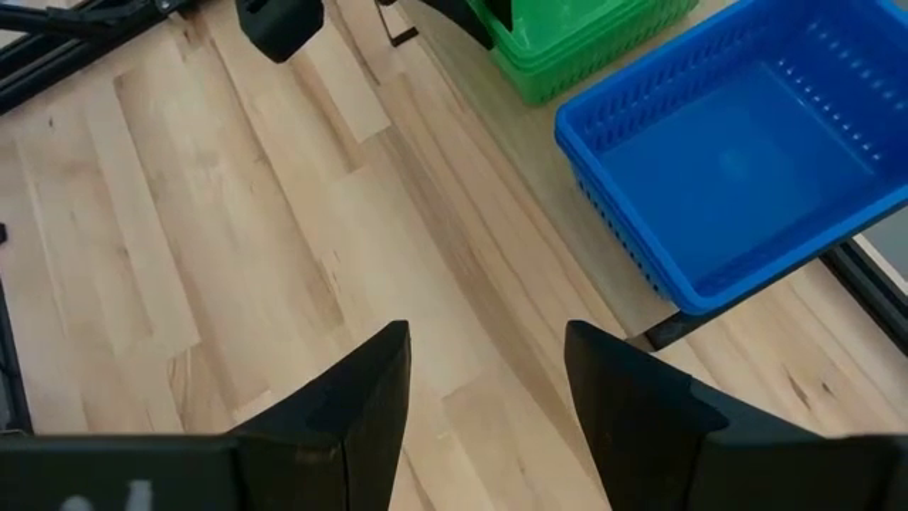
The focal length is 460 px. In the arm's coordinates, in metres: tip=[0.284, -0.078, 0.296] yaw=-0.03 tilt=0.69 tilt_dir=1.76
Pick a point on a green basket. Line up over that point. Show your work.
Green basket: at (572, 34)
Spot straight below the gripper: (526, 390)
Gap right in the image ≈ 0.037 m
Gap up in the image ≈ 0.171 m
Image right, in the arm's axes = (cos(yaw), sin(yaw)) = (cos(-0.03), sin(-0.03)) = (1.000, -0.030)
Image up, in the arm's axes = (-sin(yaw), cos(yaw)) = (0.030, 1.000)
Move = gap right × image right + gap up × image up = 0.037 × (1.000, -0.030) + 0.171 × (0.030, 1.000) = (0.042, 0.170) m
New position = tip + move = (0.284, -0.078) + (0.042, 0.170) = (0.326, 0.092) m
Length of the move = √(0.042² + 0.170²) = 0.175 m
Lined up before the move (within 0.02 m)? 0.175 ≥ 0.02, so no
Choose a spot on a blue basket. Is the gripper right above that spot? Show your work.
Blue basket: at (732, 144)
Spot straight below the gripper: (526, 390)
Gap right in the image ≈ 0.125 m
Gap up in the image ≈ 0.127 m
Image right, in the arm's axes = (cos(yaw), sin(yaw)) = (cos(-0.03), sin(-0.03)) = (1.000, -0.030)
Image up, in the arm's axes = (-sin(yaw), cos(yaw)) = (0.030, 1.000)
Move = gap right × image right + gap up × image up = 0.125 × (1.000, -0.030) + 0.127 × (0.030, 1.000) = (0.129, 0.123) m
New position = tip + move = (0.284, -0.078) + (0.129, 0.123) = (0.413, 0.045) m
Length of the move = √(0.129² + 0.123²) = 0.178 m
Lined up (within 0.02 m)? 0.178 ≥ 0.02, so no
